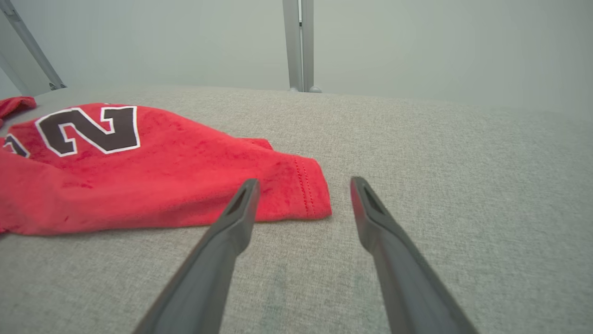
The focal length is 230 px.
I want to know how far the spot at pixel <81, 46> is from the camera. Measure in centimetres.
76.4 centimetres
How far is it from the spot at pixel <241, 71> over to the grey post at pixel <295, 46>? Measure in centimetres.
18.5 centimetres
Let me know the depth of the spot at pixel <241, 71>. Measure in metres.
0.688 metres
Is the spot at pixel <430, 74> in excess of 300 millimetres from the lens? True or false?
True
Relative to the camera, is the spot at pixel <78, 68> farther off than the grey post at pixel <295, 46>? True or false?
True
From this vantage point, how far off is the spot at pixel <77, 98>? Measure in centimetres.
39.5 centimetres
